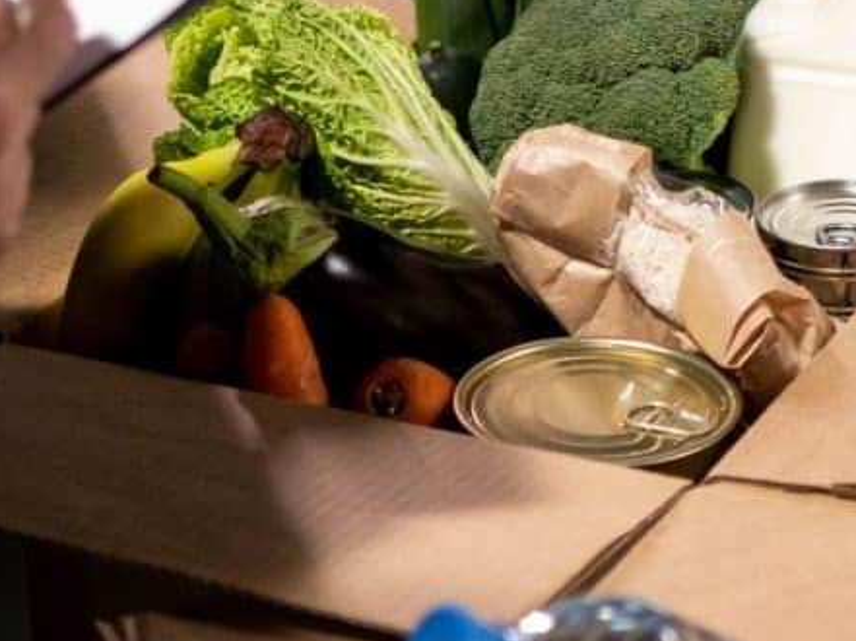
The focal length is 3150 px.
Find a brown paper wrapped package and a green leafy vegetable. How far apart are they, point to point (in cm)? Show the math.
Brown paper wrapped package: pixel (600, 292), depth ≈ 128.2 cm
Green leafy vegetable: pixel (338, 103), depth ≈ 136.7 cm
Offset in the image plane ≈ 13.0 cm
Depth offset = 136.7 - 128.2 = 8.5 cm
Straight-line distance = √(offset in the image plane² + depth offset²) = √(13.0² + 8.5²) = 15.5 cm
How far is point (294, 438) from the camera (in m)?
1.175
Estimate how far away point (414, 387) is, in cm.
124.3
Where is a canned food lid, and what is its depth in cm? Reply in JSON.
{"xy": [600, 399], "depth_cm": 122.8}
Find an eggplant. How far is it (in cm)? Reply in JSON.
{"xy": [408, 305], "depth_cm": 129.3}
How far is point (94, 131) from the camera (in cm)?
145.7
